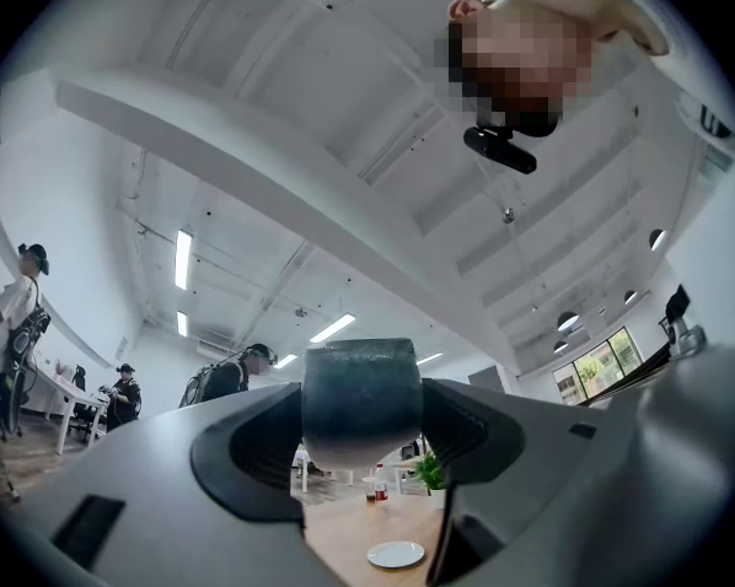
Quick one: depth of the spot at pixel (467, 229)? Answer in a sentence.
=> The spot at pixel (467, 229) has a depth from the camera of 286.2 centimetres.
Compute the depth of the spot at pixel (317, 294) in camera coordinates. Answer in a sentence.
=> The camera sees the spot at pixel (317, 294) at a depth of 369.0 centimetres.
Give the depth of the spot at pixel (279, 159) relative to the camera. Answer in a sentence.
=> Seen from the camera, the spot at pixel (279, 159) lies at a depth of 97.0 centimetres.
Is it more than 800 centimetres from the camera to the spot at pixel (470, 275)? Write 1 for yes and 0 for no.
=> 0
